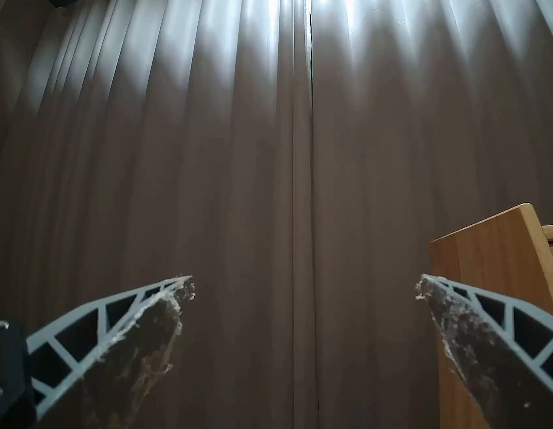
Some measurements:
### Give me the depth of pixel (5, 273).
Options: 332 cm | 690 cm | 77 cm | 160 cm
160 cm

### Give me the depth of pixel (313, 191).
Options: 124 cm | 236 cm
124 cm

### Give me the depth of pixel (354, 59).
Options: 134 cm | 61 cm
134 cm

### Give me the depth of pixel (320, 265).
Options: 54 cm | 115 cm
115 cm

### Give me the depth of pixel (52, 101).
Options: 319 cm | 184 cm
184 cm

